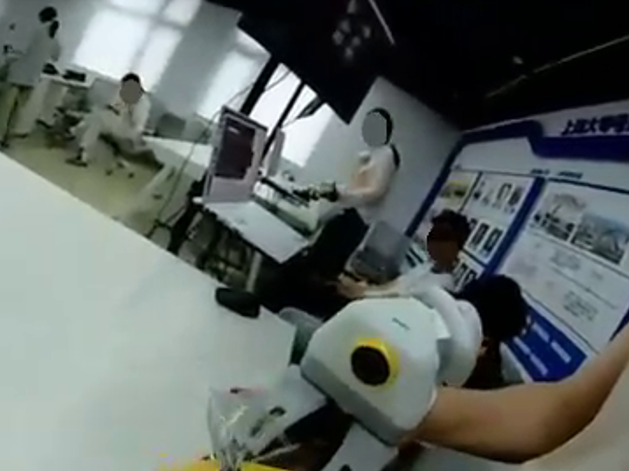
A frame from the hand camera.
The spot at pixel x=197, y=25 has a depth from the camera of 169.8 inches.
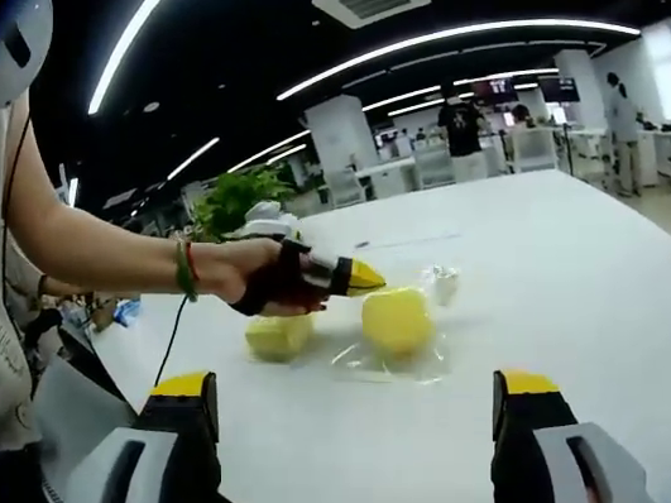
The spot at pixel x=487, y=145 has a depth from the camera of 104.8 inches.
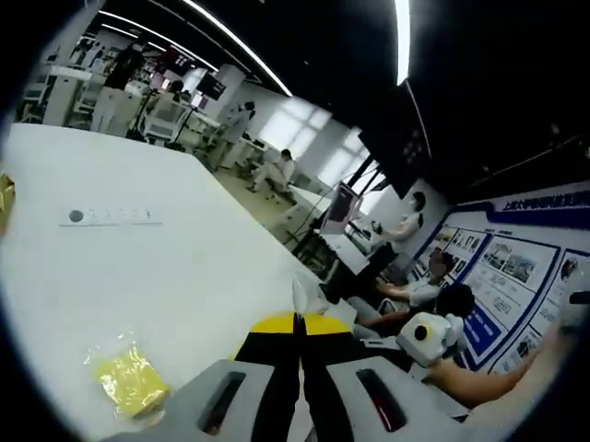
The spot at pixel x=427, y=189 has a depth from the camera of 149.9 inches.
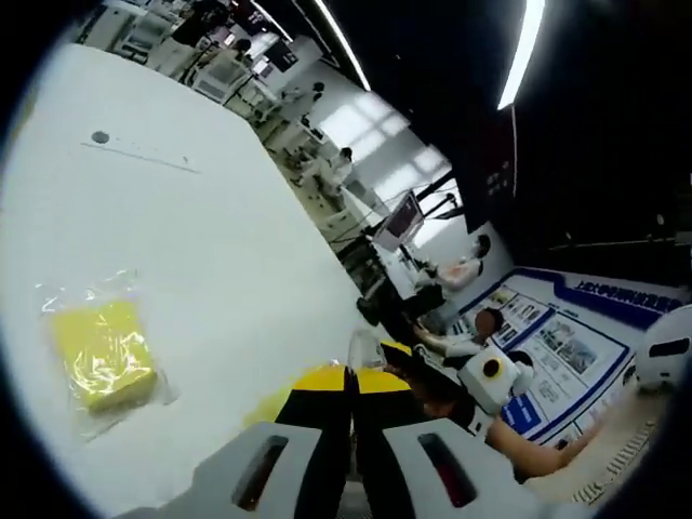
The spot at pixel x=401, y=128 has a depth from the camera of 176.5 inches.
